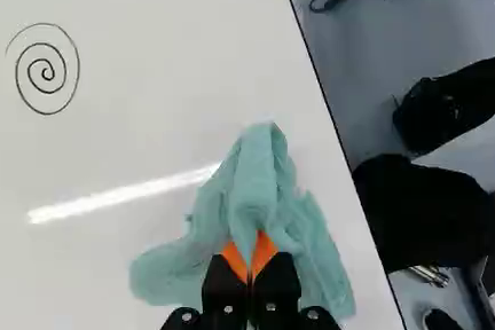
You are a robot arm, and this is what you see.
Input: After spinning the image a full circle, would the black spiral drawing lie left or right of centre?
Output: left
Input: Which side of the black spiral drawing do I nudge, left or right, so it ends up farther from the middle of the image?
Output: right
